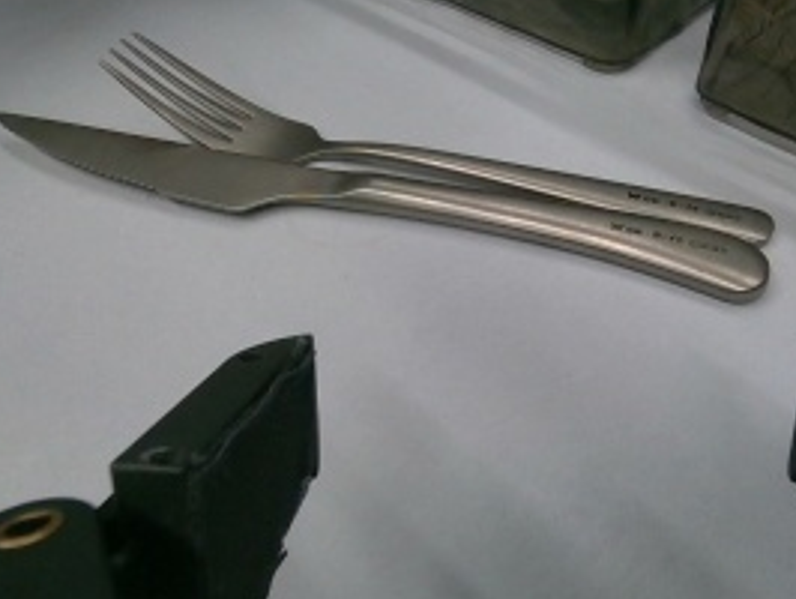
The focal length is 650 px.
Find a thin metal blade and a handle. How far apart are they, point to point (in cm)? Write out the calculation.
Thin metal blade: pixel (210, 181), depth: about 18.2 cm
Handle: pixel (704, 259), depth: about 15.7 cm
Offset in the image plane: about 13.2 cm
Depth offset = 18.2 - 15.7 = 2.5 cm
Distance = sqrt(offset in the image plane^2 + depth offset^2) = sqrt(13.2^2 + 2.5^2) = 13.4 cm
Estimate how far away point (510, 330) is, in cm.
15.1
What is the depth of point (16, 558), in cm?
5.4
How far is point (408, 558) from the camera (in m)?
0.121
